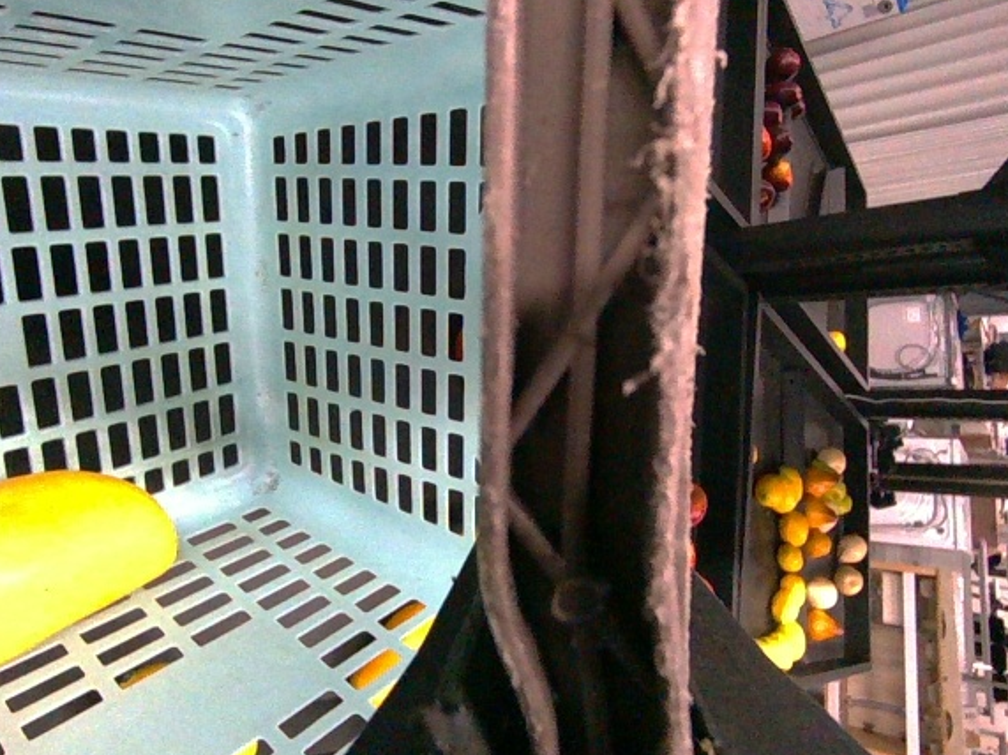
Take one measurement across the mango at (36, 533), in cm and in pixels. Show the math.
Real span ≈ 6.0 cm
Endpoints: (23, 475), (59, 631)
Span in the image = √((59 - 23)² + (631 - 475)²) = 160 px
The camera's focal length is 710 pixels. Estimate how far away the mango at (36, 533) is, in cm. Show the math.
Depth = focal length × real span / span in the image = 710 × 6.0 / 160 = 26.6 cm
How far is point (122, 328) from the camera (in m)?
0.310
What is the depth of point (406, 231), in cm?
29.1
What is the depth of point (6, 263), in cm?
27.2
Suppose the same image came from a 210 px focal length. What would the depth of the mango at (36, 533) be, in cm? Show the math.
Depth = focal length × real span / span in the image = 210 × 6.0 / 160 = 7.9 cm
